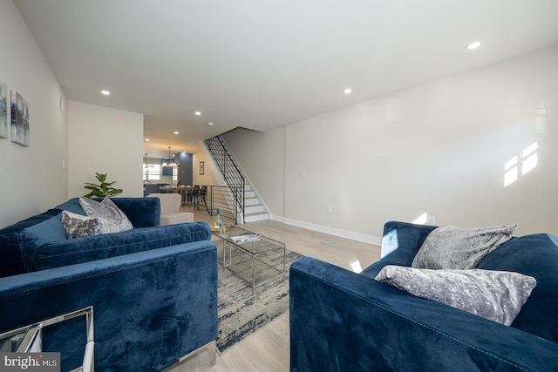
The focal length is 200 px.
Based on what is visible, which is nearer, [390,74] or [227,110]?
[390,74]

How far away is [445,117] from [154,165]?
13.3m

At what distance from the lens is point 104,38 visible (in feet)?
6.37

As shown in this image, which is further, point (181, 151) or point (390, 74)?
point (181, 151)

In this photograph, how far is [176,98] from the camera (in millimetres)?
3307

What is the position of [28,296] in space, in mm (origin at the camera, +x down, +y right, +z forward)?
(388, -878, 693)

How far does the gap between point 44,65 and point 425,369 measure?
3.98 m

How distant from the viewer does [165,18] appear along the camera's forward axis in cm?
171

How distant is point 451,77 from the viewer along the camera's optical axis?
2596 millimetres

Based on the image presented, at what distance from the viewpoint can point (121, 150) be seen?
3.99 metres

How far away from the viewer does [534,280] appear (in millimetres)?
598

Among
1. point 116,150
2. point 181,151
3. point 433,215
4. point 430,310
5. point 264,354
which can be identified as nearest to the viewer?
point 430,310

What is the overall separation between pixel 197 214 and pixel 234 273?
13.7ft

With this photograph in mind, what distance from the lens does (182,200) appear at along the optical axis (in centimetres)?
865

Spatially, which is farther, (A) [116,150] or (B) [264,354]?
(A) [116,150]

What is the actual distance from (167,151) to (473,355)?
38.3 ft

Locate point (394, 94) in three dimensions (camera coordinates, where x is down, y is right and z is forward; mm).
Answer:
(-1436, 1812, 3104)

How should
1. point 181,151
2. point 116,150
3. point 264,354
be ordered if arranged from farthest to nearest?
point 181,151 > point 116,150 > point 264,354

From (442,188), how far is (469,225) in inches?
21.0

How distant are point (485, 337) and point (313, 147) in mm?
4035

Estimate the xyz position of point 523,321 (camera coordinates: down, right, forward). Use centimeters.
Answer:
(40, 72, 58)

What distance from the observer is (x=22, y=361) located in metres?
0.54

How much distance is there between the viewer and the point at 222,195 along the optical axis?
5977 mm
